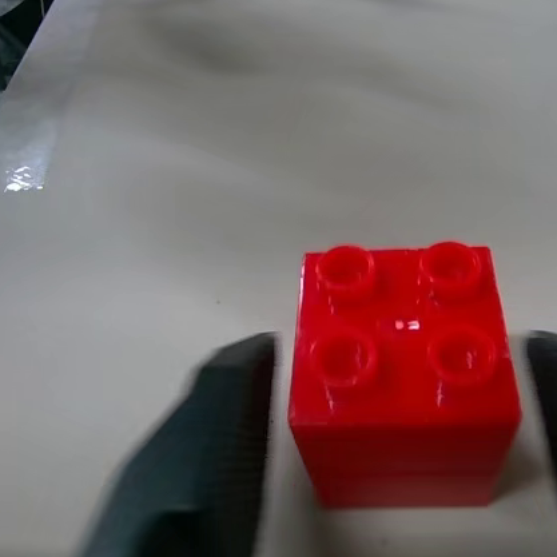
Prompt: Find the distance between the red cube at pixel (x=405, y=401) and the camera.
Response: about 2.9 in

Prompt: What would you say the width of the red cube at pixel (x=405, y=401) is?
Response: about 1.3 in

